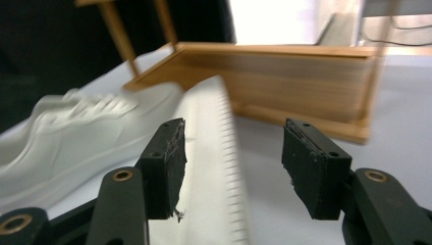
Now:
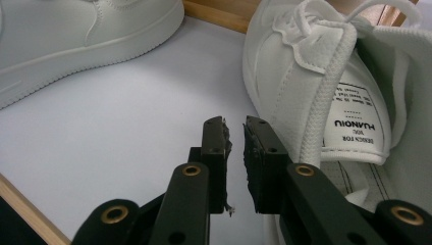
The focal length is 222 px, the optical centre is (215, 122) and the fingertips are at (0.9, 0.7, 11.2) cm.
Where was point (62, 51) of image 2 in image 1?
[99, 154]
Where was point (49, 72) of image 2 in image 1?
[90, 171]
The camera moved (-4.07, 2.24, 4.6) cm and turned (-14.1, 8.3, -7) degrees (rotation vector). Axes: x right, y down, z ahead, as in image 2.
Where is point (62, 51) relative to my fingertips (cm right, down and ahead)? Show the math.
Same point in image 1: (99, 154)
Lens distortion: small
With the camera's turn undone = (99, 154) rotated by (14.1, -8.3, 7) degrees = (54, 82)
Parallax in y = 82 - 51 = 31 px
Pixels from centre = 82 - 122 = -40 px
Depth = (focal length × move down - pixels from centre × move ahead) / parallax = (222 × 2.24 - (-40) × 4.6) / 31 = (497.28 - (-184)) / 31 = 681.28 / 31 = 22.0 cm
Right of the camera ≈ -15.3 cm
Down from the camera ≈ -7.1 cm
Offset = (right, down, depth) - fingertips = (-15.3, -7.1, 22.0) - (0.9, 0.7, 11.2) = (-16.2, -7.8, 10.8) cm
If I closed now, would that point be between the fingertips? no
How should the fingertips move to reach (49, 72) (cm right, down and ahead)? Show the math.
Same point in image 1: (90, 171)
Lens distortion: small
With the camera's turn undone = (90, 171) rotated by (14.1, -8.3, 7) degrees = (44, 99)
Parallax in y = 99 - 72 = 27 px
Pixels from centre = 99 - 122 = -23 px
Depth = (focal length × move down - pixels from centre × move ahead) / parallax = (222 × 2.24 - (-23) × 4.6) / 27 = (497.28 - (-105.8)) / 27 = 603.08 / 27 = 22.3 cm
Right of the camera ≈ -16.9 cm
Down from the camera ≈ -5.0 cm
Offset = (right, down, depth) - fingertips = (-16.9, -5.0, 22.3) - (0.9, 0.7, 11.2) = (-17.8, -5.7, 11.1) cm
If I closed now, would that point be between the fingertips? no
